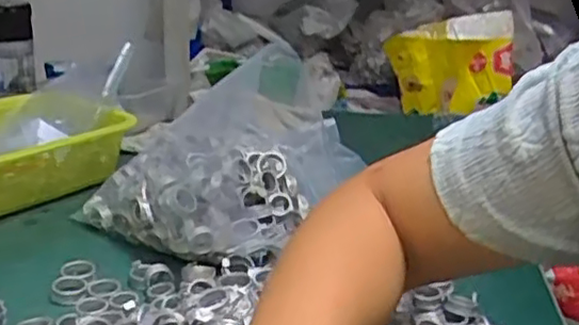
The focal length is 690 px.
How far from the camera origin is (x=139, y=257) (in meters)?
0.591

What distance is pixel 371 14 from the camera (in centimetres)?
208.7

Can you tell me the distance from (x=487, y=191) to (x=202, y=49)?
168.9cm

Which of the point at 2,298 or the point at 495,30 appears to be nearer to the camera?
the point at 2,298

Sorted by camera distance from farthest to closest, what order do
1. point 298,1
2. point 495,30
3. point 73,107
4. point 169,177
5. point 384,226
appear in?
point 298,1, point 495,30, point 73,107, point 169,177, point 384,226

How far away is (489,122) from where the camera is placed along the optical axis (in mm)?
353

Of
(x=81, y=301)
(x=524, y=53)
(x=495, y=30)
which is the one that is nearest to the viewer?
(x=81, y=301)

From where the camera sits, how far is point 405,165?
15.94 inches

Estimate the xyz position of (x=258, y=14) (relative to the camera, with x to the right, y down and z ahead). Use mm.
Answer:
(-100, -479, 2243)

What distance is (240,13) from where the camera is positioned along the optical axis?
2183 mm

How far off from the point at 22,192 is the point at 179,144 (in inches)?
7.30

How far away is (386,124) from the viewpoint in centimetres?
101.8

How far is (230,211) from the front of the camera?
599 millimetres

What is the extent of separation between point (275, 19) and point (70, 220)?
1608mm

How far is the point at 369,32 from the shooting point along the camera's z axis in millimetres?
2056

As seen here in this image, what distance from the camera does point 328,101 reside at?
187.8 centimetres

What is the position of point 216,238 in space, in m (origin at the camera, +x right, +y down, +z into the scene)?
(-0.061, 0.064, 0.584)

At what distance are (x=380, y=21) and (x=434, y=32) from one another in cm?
25.5

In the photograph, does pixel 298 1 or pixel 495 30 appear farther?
pixel 298 1

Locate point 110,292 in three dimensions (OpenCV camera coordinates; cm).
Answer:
(-14.0, 10.2, 54.3)

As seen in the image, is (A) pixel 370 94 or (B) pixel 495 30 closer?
(B) pixel 495 30

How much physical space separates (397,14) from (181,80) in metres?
1.134

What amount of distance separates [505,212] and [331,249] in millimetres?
89
